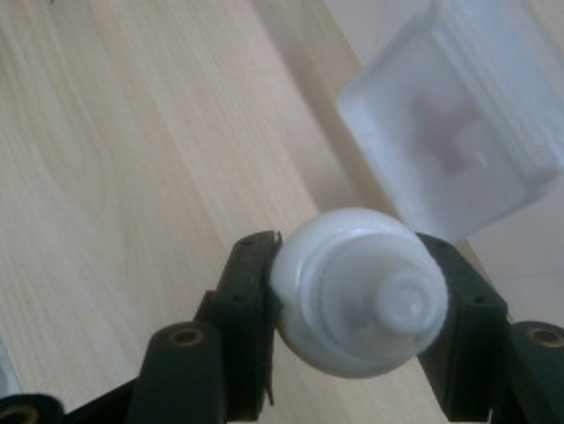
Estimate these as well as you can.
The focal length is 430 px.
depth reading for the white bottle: 2.8 inches
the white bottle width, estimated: 1.2 inches
